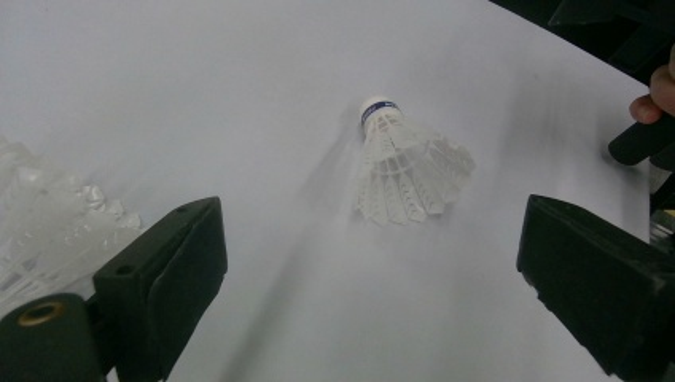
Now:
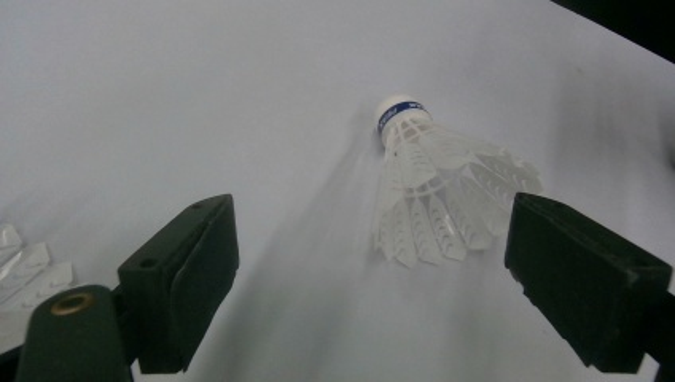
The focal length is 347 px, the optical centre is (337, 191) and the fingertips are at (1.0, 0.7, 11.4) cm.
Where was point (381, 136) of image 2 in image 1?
[363, 127]
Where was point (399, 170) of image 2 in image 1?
[372, 151]
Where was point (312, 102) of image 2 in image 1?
[311, 100]
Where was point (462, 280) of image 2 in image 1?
[421, 236]
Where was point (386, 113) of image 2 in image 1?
[367, 110]
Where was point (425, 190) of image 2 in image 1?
[397, 169]
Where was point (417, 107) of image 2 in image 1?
[391, 106]
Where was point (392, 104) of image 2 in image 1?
[372, 103]
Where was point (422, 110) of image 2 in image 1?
[395, 108]
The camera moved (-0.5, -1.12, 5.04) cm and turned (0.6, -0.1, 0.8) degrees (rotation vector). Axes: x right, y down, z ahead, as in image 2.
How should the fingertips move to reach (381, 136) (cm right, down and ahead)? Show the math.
In image 1: (363, 127)
Lens distortion: small
With the camera's turn undone = (363, 127) rotated by (-0.6, 0.1, -0.8) degrees = (363, 130)
Shift in x = 363 - 381 = -18 px
Pixels from centre = 363 - 337 = 26 px
Depth = (focal length * move right - pixels from centre * move ahead) / shift = (347 * (-0.5) - 26 * 5.04) / (-18) = (-173.5 - 131.04) / (-18) = -304.54 / (-18) = 16.9 cm
Right of the camera = (x - centre x) * depth / focal length = (381 - 337) * 16.9 / 347 = 2.1 cm
Down from the camera = (y - centre y) * depth / focal length = (136 - 191) * 16.9 / 347 = -2.7 cm
From the fingertips = (right, down, depth) - fingertips = (2.1, -2.7, 16.9) - (1.0, 0.7, 11.4) = (1.1, -3.4, 5.5) cm
Between the fingers? no
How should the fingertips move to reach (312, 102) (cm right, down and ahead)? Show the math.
In image 1: (311, 100)
Lens distortion: small
With the camera's turn undone = (311, 100) rotated by (-0.6, 0.1, -0.8) degrees = (310, 104)
Shift in x = 310 - 312 = -2 px, too small to triangulate
Depth: about 18.4 cm
Right of the camera = (x - centre x) * depth / focal length = (312 - 337) * 18.4 / 347 = -1.3 cm
Down from the camera = (y - centre y) * depth / focal length = (102 - 191) * 18.4 / 347 = -4.7 cm
From the fingertips = (right, down, depth) - fingertips = (-1.3, -4.7, 18.4) - (1.0, 0.7, 11.4) = (-2.3, -5.4, 7.0) cm
Between the fingers? no
